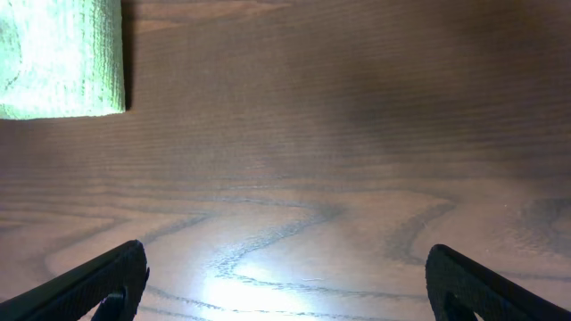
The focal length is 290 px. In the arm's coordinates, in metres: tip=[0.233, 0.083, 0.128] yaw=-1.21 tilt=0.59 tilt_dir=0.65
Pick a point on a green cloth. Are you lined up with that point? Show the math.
Green cloth: pixel (60, 34)
Where the gripper would land: (316, 225)
Error right in the image ≈ -0.215 m
Error up in the image ≈ 0.161 m
Image right, in the arm's axes = (cos(yaw), sin(yaw)) = (cos(-1.21), sin(-1.21)) = (0.353, -0.936)
Image up, in the arm's axes = (-sin(yaw), cos(yaw)) = (0.936, 0.353)
Move = error right * image right + error up * image up = -0.215 * (0.353, -0.936) + 0.161 * (0.936, 0.353) = (0.075, 0.258) m
Target = tip + move = (0.233, 0.083) + (0.075, 0.258) = (0.308, 0.341) m
Length of the move = sqrt(0.075^2 + 0.258^2) = 0.269 m
Lined up (within 0.02 m)? 0.269 >= 0.02, so no
